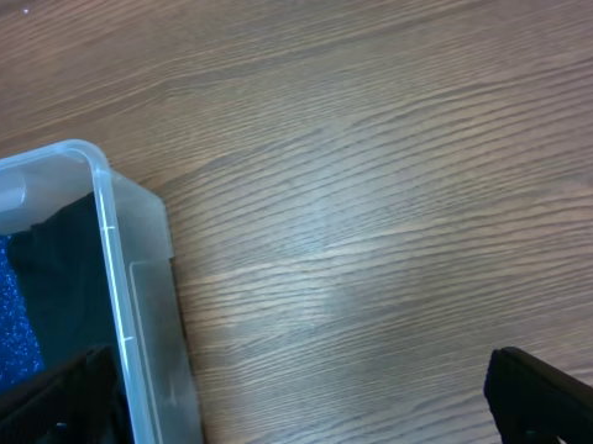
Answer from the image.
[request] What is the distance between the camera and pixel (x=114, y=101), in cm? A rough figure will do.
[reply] 45
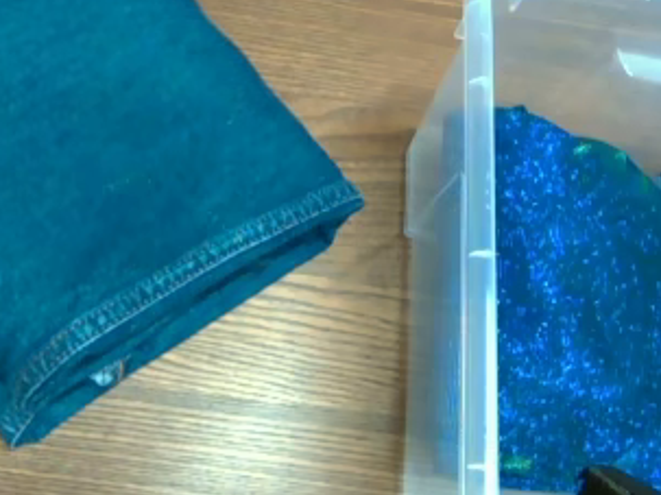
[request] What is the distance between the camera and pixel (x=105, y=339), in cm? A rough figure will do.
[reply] 30
